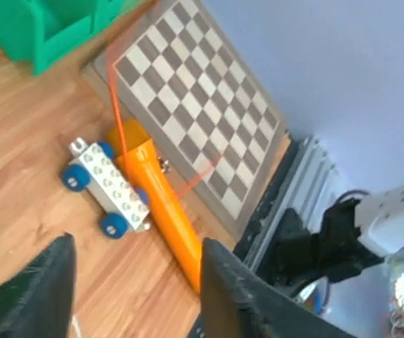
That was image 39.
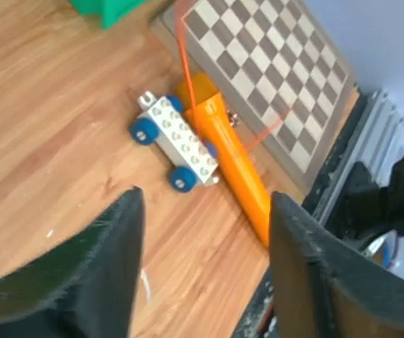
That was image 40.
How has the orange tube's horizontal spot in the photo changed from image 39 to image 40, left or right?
right
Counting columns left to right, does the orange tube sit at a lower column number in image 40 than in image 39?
no
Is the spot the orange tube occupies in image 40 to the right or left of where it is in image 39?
right
